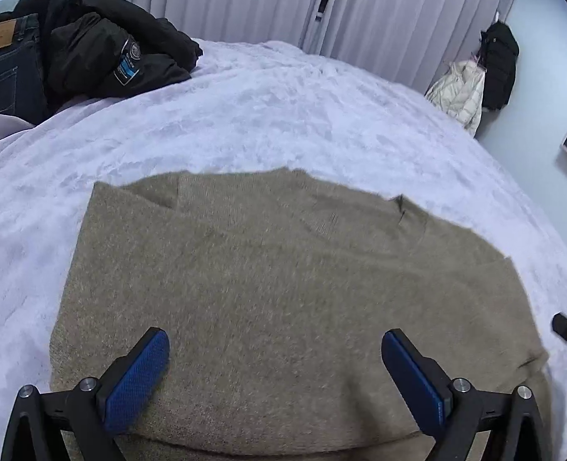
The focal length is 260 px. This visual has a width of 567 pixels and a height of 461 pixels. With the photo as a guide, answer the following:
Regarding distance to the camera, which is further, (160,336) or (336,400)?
(336,400)

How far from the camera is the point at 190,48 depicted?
17.16 inches

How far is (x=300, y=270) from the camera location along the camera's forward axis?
0.173 meters

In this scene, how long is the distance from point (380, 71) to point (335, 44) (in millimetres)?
361

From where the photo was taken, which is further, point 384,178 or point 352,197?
point 384,178

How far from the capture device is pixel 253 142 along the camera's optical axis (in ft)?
0.950

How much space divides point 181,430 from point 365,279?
0.152 m

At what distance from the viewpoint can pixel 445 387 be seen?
6.0 cm

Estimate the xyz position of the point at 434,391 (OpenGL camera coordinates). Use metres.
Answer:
(0.049, -0.050, -0.060)

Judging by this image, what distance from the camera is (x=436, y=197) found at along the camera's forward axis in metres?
0.315

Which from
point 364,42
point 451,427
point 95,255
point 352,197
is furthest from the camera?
point 364,42

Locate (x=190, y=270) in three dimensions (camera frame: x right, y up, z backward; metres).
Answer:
(-0.057, -0.024, -0.150)

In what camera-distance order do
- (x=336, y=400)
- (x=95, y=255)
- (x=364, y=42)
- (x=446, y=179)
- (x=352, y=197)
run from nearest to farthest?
(x=336, y=400), (x=95, y=255), (x=352, y=197), (x=446, y=179), (x=364, y=42)

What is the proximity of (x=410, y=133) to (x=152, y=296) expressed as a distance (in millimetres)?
556

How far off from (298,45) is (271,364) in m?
1.772

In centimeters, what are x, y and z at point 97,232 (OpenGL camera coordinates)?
(-13.2, 0.2, -14.8)

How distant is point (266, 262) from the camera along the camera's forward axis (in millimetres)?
171

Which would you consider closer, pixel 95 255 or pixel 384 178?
pixel 95 255

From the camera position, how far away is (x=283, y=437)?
0.094 metres

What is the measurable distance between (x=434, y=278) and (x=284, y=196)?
0.154m

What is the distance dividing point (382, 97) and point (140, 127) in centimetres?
66.1

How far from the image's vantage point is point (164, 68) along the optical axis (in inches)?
14.94

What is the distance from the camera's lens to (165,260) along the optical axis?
149mm
